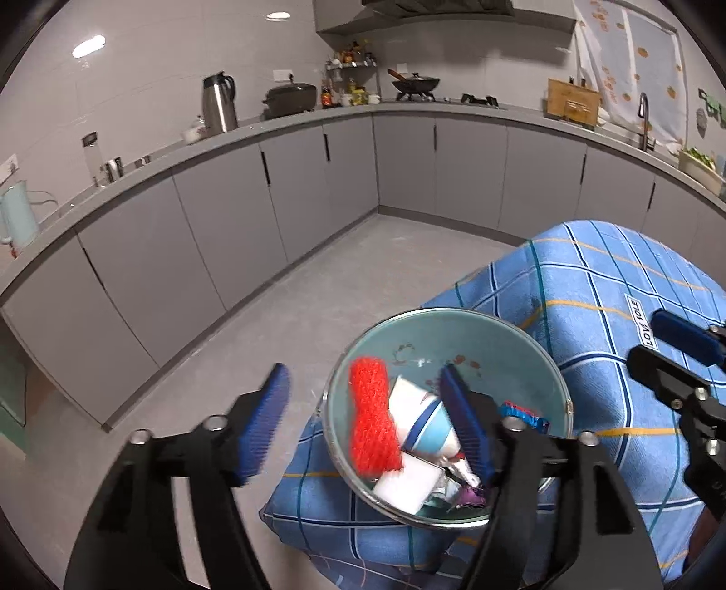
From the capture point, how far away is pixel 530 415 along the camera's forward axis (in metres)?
0.23

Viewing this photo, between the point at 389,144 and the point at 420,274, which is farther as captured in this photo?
the point at 389,144

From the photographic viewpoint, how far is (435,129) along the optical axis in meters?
1.32

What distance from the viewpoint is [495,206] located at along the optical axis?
4.605ft

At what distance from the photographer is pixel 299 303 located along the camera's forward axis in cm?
126.1

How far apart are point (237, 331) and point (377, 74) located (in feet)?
6.99

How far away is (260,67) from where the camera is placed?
1.23 metres

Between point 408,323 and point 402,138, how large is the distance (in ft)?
5.04

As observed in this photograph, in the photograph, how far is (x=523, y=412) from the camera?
0.23 meters

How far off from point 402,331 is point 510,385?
0.14 m

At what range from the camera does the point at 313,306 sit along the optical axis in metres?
1.24

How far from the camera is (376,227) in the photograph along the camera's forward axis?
1.77 metres

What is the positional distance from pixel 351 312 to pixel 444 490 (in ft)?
3.14

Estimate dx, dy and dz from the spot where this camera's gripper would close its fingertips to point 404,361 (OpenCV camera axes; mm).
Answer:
(49, 41, 198)

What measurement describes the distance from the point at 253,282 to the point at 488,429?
127.0cm

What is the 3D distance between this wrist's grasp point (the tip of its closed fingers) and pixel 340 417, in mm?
116

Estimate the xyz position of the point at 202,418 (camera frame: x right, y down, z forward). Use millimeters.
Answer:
(-577, 430, 815)

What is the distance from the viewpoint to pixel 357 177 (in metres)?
1.57

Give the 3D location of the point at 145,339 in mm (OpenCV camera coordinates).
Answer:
(-817, 153, 808)

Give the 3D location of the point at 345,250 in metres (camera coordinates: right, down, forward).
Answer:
(-0.100, -0.274, 1.583)

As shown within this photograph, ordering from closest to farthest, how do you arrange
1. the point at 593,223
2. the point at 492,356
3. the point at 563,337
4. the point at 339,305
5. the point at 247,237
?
the point at 563,337, the point at 492,356, the point at 593,223, the point at 247,237, the point at 339,305

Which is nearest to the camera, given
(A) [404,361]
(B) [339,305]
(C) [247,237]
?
(A) [404,361]

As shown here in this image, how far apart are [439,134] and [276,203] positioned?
0.96 meters

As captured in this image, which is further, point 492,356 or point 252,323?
point 252,323

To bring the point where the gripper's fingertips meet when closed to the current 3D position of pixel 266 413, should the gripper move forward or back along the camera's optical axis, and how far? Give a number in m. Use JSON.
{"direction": "back", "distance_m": 0.041}

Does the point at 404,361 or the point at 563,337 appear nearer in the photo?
the point at 563,337

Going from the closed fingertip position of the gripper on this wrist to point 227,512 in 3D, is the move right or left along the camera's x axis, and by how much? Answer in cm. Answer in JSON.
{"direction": "left", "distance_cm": 3.1}
